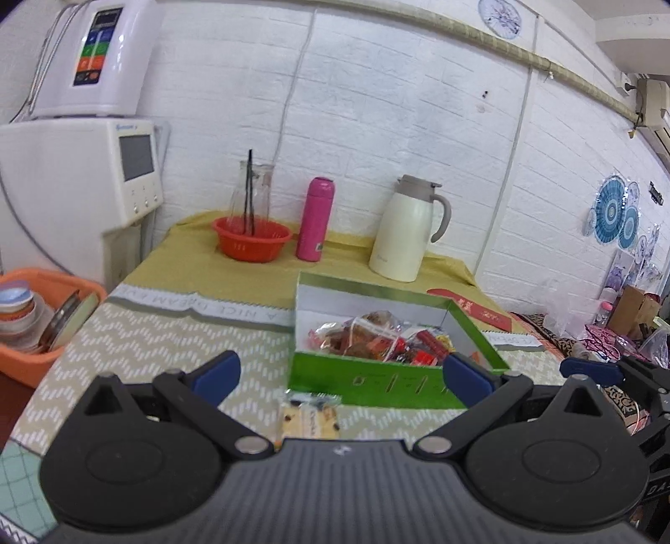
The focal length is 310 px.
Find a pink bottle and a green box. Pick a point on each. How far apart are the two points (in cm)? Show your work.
Pink bottle: pixel (322, 188), depth ≈ 68.3 cm
Green box: pixel (324, 299), depth ≈ 50.3 cm
Gap across the image ≈ 23.8 cm
Depth gap = 68.3 - 50.3 = 18.0 cm
Straight-line distance = √(gap across the image² + depth gap²) = √(23.8² + 18.0²) = 29.8 cm
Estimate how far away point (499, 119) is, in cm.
76.2
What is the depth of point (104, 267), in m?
0.510
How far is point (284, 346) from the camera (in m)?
0.405
